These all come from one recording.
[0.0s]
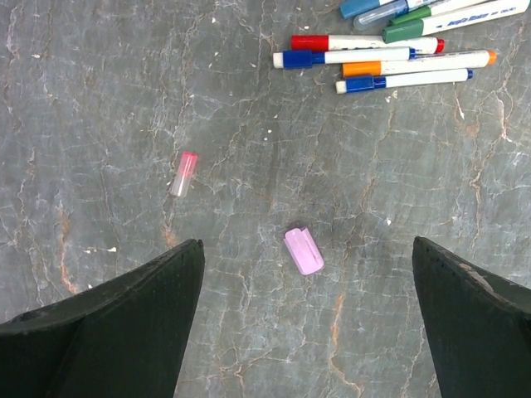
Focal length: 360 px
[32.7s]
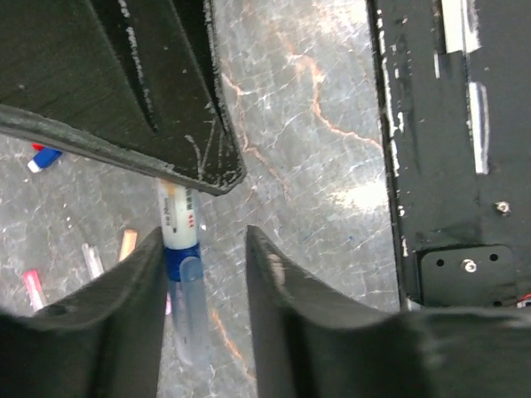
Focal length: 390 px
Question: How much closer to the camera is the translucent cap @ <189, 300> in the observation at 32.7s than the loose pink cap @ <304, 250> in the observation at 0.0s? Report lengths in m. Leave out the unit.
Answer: 0.192

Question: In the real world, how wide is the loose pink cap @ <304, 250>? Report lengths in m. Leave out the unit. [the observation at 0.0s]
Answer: 0.024

